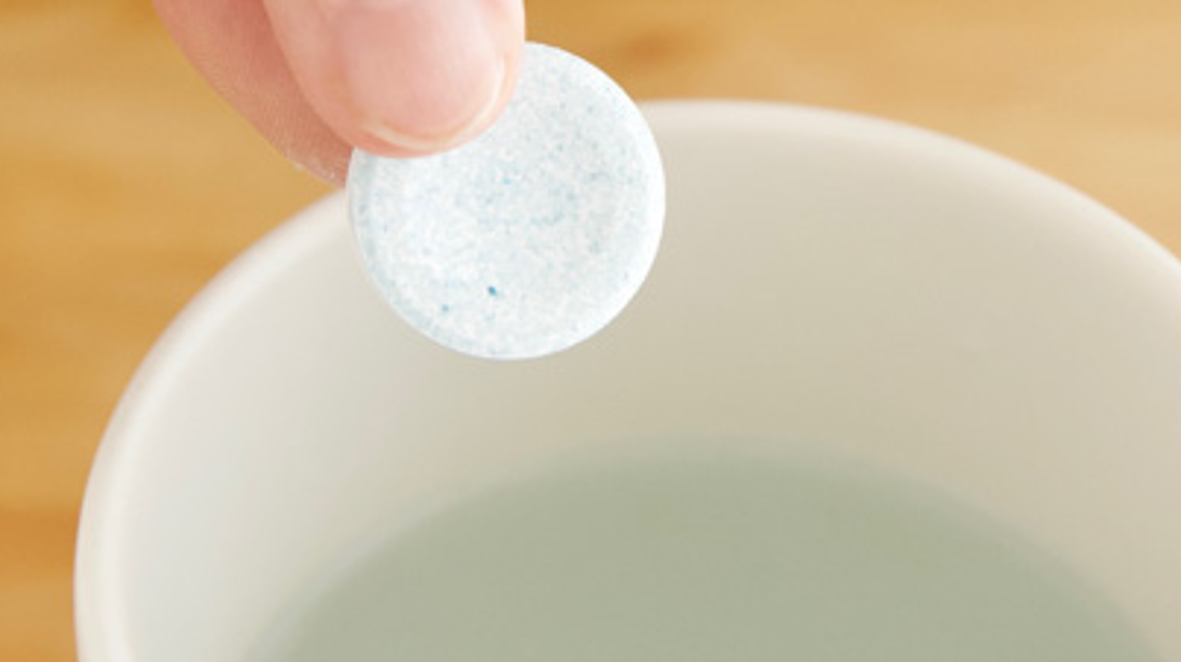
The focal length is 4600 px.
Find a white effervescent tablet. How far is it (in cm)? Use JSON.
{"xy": [517, 218], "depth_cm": 30.6}
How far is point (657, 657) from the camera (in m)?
0.37
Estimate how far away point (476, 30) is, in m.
0.29
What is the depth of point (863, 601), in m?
0.37
